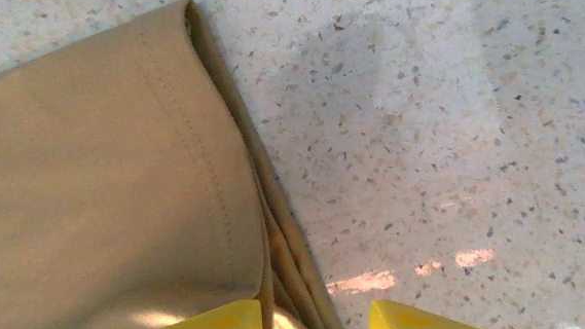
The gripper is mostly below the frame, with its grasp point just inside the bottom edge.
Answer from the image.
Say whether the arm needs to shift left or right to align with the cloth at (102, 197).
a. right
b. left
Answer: b
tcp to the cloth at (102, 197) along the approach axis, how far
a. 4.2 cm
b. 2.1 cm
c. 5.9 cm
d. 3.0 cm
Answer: c
